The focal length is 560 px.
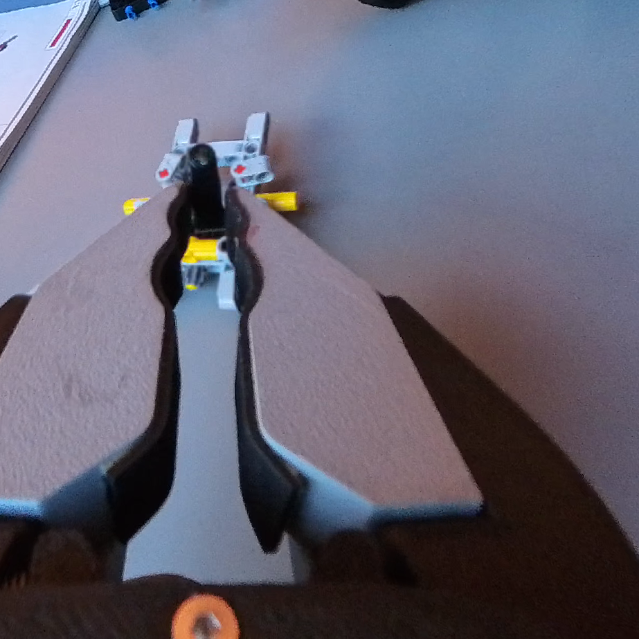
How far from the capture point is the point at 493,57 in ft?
0.83

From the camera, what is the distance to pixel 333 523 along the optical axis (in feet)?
0.23

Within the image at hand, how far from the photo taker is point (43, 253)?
0.767 ft

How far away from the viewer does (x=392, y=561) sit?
0.07m

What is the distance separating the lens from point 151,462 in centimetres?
7.1

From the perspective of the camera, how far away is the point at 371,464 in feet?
0.24

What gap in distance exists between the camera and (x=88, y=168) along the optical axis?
0.26 m

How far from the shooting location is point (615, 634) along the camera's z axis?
0.07 meters

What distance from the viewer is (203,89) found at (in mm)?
275
